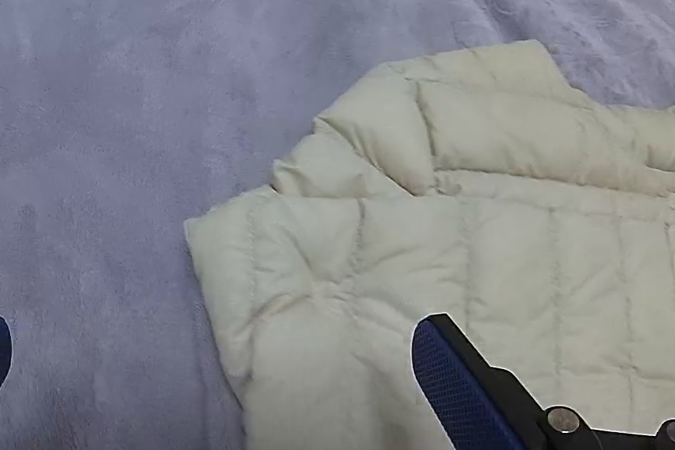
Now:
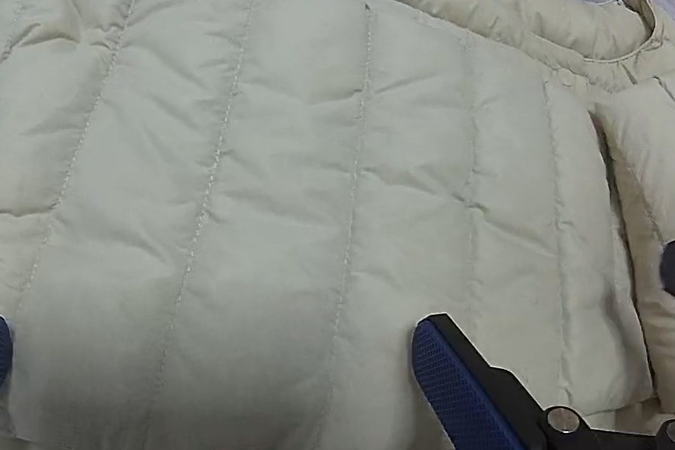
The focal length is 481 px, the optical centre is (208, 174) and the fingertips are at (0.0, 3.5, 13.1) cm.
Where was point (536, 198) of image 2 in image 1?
[669, 343]
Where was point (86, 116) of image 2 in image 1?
[350, 379]
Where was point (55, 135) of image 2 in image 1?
[326, 403]
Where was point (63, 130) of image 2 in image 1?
[332, 396]
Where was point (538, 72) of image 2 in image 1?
[659, 215]
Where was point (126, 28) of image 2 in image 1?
[356, 277]
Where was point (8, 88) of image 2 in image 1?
[273, 364]
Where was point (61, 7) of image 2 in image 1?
[297, 267]
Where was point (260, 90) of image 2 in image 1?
[488, 327]
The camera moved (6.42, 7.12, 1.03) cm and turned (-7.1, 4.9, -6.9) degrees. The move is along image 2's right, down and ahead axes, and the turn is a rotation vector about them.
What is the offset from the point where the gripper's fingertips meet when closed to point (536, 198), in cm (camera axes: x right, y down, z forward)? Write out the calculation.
In image 1: (669, 343)
Lens distortion: too large to triangulate
Estimated depth ≈ 14.0 cm
Right of the camera ≈ 11.5 cm
Down from the camera ≈ 0.8 cm
Offset = (right, down, depth) - fingertips = (11.5, 0.8, 14.0) - (0.0, 3.5, 13.1) = (11.5, -2.7, 0.9) cm
Is that point where the fingertips would close? no
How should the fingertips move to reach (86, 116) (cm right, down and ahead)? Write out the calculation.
In image 1: (350, 379)
Lens distortion: too large to triangulate
Estimated depth ≈ 14.4 cm
Right of the camera ≈ -3.8 cm
Down from the camera ≈ -1.8 cm
Offset = (right, down, depth) - fingertips = (-3.8, -1.8, 14.4) - (0.0, 3.5, 13.1) = (-3.8, -5.3, 1.3) cm
Is that point where the fingertips would close? no
